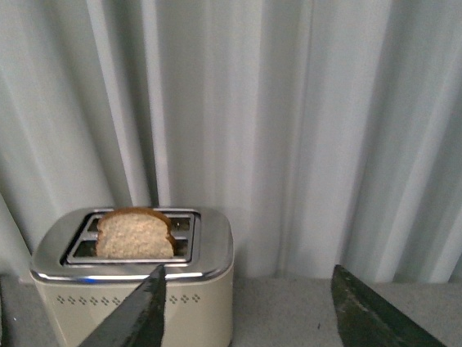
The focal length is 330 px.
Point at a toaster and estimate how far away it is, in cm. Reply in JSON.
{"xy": [80, 286], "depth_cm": 36.7}
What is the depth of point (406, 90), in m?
0.469
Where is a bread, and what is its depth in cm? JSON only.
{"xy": [131, 232], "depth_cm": 40.4}
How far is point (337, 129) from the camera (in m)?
0.481
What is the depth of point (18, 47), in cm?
40.7
